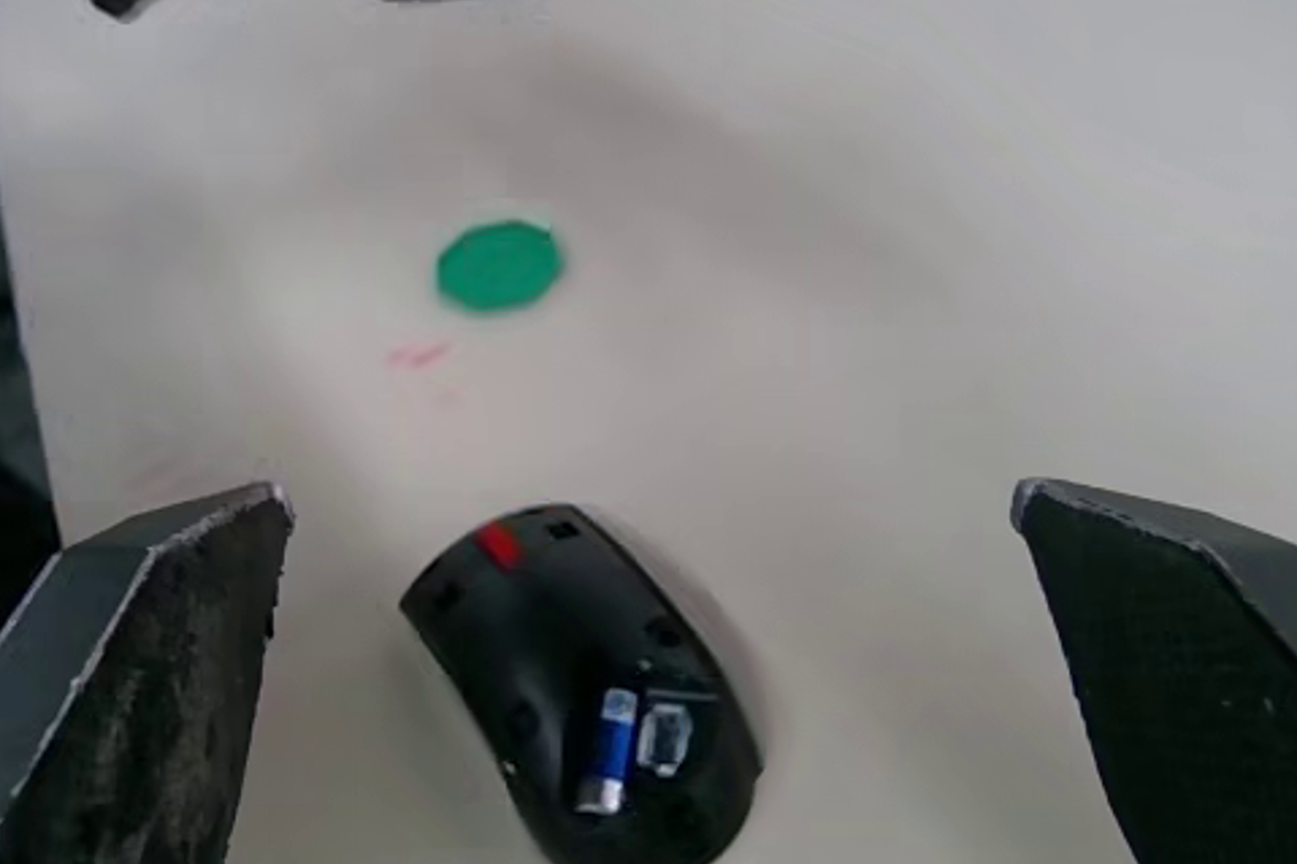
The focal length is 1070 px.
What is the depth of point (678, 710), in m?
0.23
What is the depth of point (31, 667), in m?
0.06
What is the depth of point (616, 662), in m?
0.24
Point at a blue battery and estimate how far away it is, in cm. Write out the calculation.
Position in the image: (605, 757)
Opposite edges: (596, 813), (623, 689)
Apparent size = sqrt((623 - 596)^2 + (813 - 689)^2) = 127 px
Actual size: about 2.7 cm
Distance = focal length * actual size / apparent size = 1070 * 2.7 / 127 = 22.7 cm
